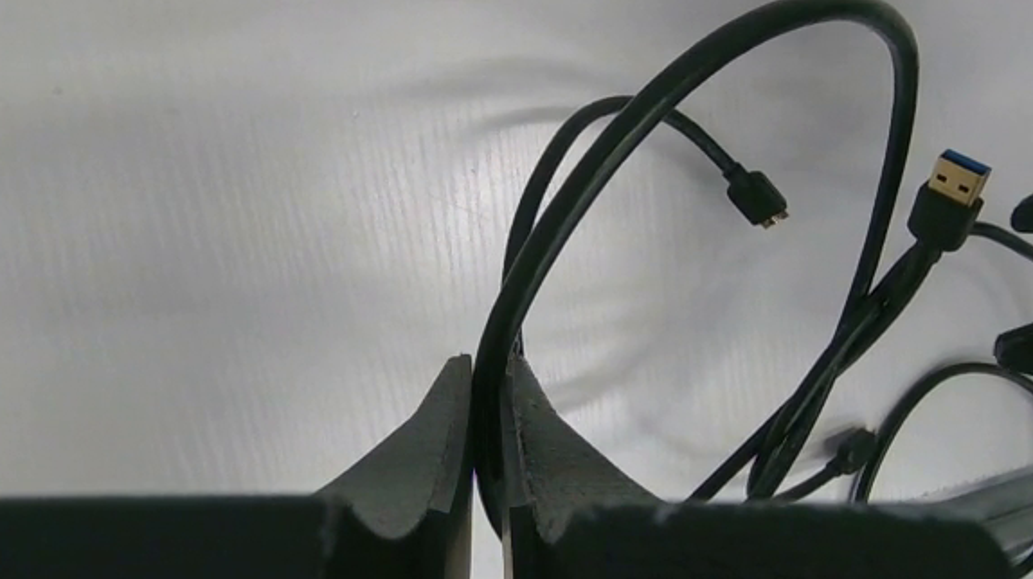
How far is the small plug at pixel 753,195 from me, looking through this camera in cm? Leave out the unit. 27.6
What's the small plug at pixel 753,195's width in cm? Leave out the unit. 2.8
